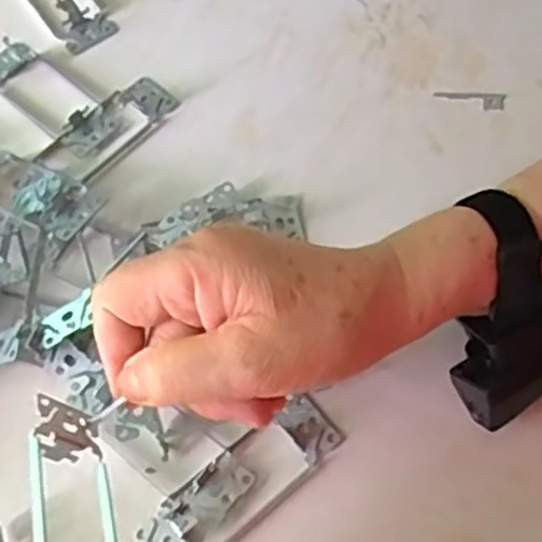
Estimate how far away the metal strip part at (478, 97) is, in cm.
45.7
